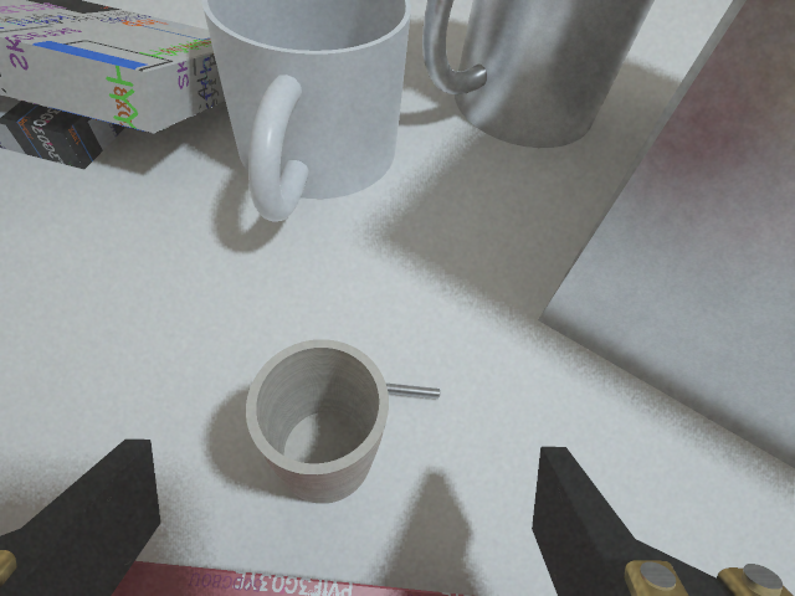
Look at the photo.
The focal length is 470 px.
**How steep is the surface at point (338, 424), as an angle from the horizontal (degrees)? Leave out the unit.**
0

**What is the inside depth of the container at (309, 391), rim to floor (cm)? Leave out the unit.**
4.1

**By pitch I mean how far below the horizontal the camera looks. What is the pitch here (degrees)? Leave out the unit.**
56

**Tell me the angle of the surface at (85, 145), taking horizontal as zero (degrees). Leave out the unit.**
90

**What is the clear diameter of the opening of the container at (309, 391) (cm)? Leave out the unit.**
2.8

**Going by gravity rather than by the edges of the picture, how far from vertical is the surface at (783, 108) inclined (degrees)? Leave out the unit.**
0

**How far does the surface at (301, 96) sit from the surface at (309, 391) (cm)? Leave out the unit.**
10.2

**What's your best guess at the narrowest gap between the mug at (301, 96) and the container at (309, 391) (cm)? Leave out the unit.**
5.7

